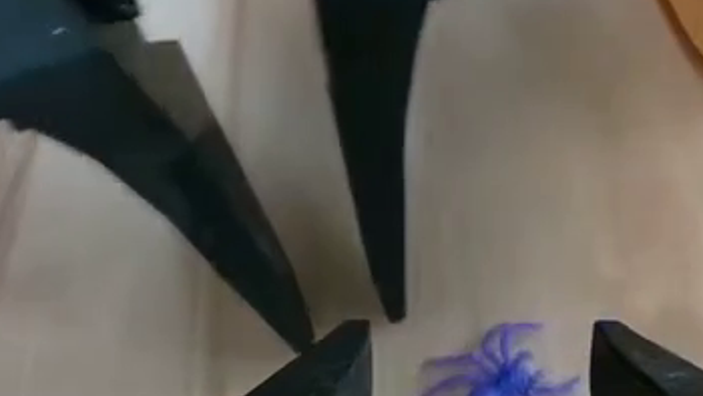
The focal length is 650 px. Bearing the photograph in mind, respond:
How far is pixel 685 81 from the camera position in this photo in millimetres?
178

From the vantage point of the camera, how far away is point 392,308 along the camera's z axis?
0.142 meters

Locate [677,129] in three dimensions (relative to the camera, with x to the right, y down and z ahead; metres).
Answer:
(0.088, -0.019, 0.168)

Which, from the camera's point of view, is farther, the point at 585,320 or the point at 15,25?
the point at 585,320

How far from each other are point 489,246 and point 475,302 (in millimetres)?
16

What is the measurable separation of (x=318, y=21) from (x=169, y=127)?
0.105ft

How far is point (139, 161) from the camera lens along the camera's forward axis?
0.121 meters

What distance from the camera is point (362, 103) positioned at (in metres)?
0.121

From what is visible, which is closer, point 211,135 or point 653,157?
point 211,135

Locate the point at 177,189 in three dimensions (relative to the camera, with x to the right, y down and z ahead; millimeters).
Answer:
(-31, -1, 124)

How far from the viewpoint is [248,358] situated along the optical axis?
0.147m

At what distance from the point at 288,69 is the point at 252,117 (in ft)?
0.068

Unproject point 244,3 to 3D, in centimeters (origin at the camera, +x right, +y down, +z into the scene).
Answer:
(-3.4, -6.3, 22.3)

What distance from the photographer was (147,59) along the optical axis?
12.6cm

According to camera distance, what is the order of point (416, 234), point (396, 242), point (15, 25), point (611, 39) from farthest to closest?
1. point (611, 39)
2. point (416, 234)
3. point (396, 242)
4. point (15, 25)

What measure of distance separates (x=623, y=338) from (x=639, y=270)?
0.059m

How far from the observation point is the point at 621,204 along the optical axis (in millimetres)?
157

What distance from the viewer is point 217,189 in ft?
0.410

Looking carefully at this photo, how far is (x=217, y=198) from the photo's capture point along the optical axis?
0.126m

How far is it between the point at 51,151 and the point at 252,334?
0.283 ft

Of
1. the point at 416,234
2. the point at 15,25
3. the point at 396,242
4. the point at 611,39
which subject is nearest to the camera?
the point at 15,25

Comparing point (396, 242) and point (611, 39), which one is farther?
point (611, 39)

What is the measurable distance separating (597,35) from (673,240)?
7.4 centimetres
